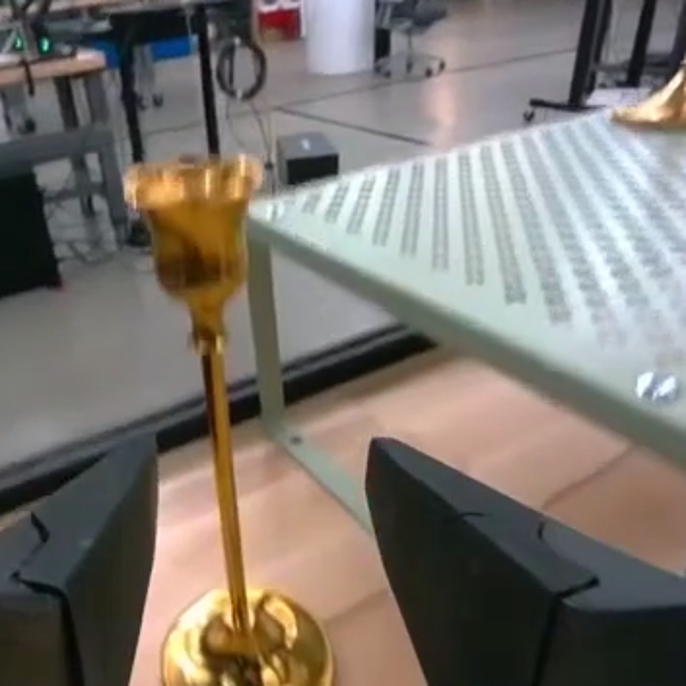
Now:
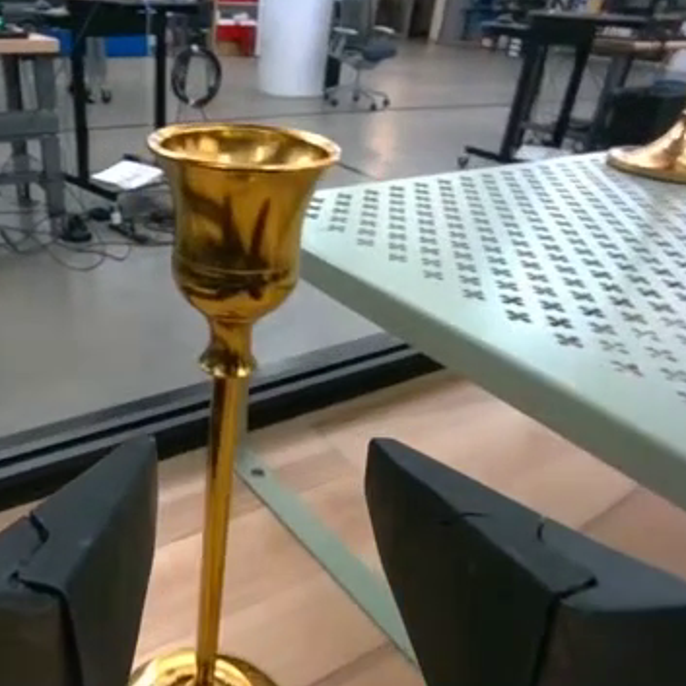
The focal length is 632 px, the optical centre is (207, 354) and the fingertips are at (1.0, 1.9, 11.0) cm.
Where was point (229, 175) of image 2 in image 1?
[183, 207]
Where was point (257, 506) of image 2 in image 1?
[295, 469]
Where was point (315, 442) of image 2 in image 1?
[349, 410]
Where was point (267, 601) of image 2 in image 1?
[304, 549]
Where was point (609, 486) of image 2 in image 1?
[612, 442]
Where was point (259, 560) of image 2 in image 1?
[298, 515]
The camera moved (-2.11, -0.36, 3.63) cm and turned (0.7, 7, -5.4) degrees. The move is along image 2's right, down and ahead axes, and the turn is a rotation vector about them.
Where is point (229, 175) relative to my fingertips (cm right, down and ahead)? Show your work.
Match in image 1: (183, 207)
Lens distortion: small
With the camera's turn undone = (183, 207) rotated by (-0.7, -7, 5.4) degrees = (119, 208)
Parallax in x = 119 - 229 = -110 px
Pixels from centre = 119 - 207 = -88 px
Depth = (focal length * move right - pixels from centre * move ahead) / parallax = (632 * (-2.11) - (-88) * 3.63) / (-110) = (-1333.52 - (-319.44)) / (-110) = -1014.08 / (-110) = 9.2 cm
Right of the camera = (x - centre x) * depth / focal length = (229 - 207) * 9.2 / 632 = 0.3 cm
Down from the camera = (y - centre y) * depth / focal length = (175 - 354) * 9.2 / 632 = -2.6 cm
Offset = (right, down, depth) - fingertips = (0.3, -2.6, 9.2) - (1.0, 1.9, 11.0) = (-0.7, -4.5, -1.8) cm
Would closing now pinch that exact spot? no
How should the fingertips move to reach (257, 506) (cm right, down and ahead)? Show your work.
Match in image 1: (295, 469)
Lens distortion: small
With the camera's turn undone = (295, 469) rotated by (-0.7, -7, 5.4) degrees = (206, 480)
Parallax in x = 206 - 257 = -51 px
Pixels from centre = 206 - 207 = -1 px
Depth = (focal length * move right - pixels from centre * move ahead) / parallax = (632 * (-2.11) - (-1) * 3.63) / (-51) = (-1333.52 - (-3.63)) / (-51) = -1329.89 / (-51) = 26.1 cm
Right of the camera = (x - centre x) * depth / focal length = (257 - 207) * 26.1 / 632 = 2.1 cm
Down from the camera = (y - centre y) * depth / focal length = (506 - 354) * 26.1 / 632 = 6.3 cm
Offset = (right, down, depth) - fingertips = (2.1, 6.3, 26.1) - (1.0, 1.9, 11.0) = (1.1, 4.4, 15.1) cm
Would closing now pinch that exact spot? no
